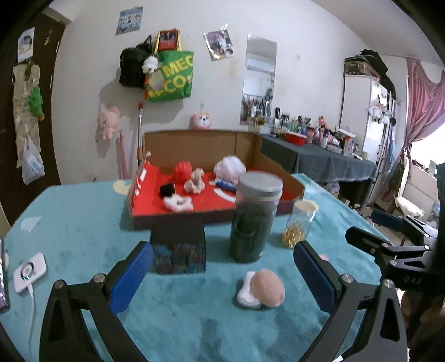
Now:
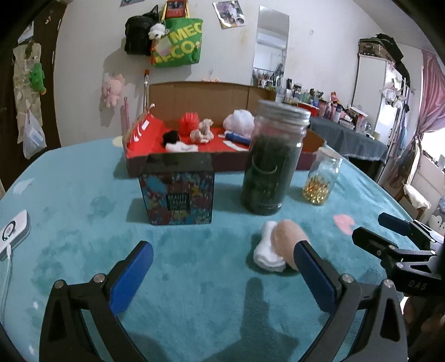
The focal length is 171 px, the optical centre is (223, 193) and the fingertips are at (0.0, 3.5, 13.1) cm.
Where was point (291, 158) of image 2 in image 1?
[267, 220]
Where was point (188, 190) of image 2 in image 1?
[186, 252]
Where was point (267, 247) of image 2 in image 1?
[246, 291]
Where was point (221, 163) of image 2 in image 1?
[212, 219]
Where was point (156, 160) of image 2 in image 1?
[160, 226]
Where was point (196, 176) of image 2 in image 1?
[192, 244]
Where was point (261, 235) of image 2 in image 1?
[243, 282]
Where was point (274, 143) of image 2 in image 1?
[252, 211]
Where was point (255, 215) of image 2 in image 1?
[240, 263]
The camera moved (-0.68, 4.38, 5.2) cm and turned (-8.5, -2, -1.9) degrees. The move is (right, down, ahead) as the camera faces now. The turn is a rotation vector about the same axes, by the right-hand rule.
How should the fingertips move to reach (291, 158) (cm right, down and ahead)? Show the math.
Match in image 1: (267, 220)
Lens distortion: too large to triangulate
Estimated depth ≈ 15.9 cm
Right of the camera ≈ 6.9 cm
Down from the camera ≈ -3.5 cm
From the fingertips = (right, down, depth) − fingertips = (6.9, -3.5, 15.9) − (0.0, 3.5, 13.1) = (6.9, -7.0, 2.8) cm
Between the fingers? no
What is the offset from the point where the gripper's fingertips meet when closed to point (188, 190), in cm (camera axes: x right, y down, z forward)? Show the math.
Match in image 1: (186, 252)
Lens distortion: too large to triangulate
Estimated depth ≈ 15.1 cm
Right of the camera = (x − centre x) × depth / focal length = (188 − 223) × 15.1 / 171 = -3.1 cm
Down from the camera = (y − centre y) × depth / focal length = (190 − 193) × 15.1 / 171 = -0.3 cm
From the fingertips = (right, down, depth) − fingertips = (-3.1, -0.3, 15.1) − (0.0, 3.5, 13.1) = (-3.1, -3.8, 2.0) cm
Between the fingers? no
